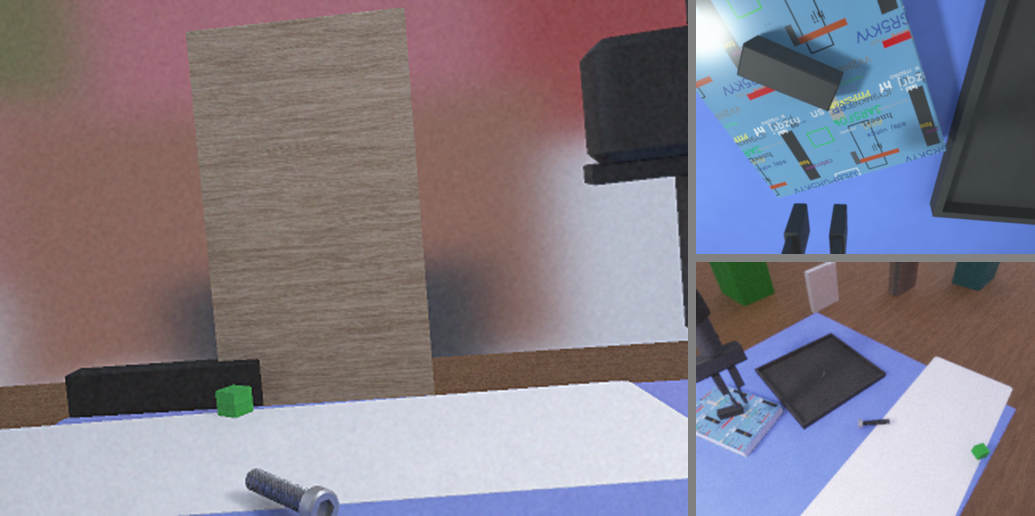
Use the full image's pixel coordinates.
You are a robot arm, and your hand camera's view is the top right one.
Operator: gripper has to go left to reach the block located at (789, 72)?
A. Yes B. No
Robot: A
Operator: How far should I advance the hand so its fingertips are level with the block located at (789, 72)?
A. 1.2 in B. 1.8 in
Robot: B
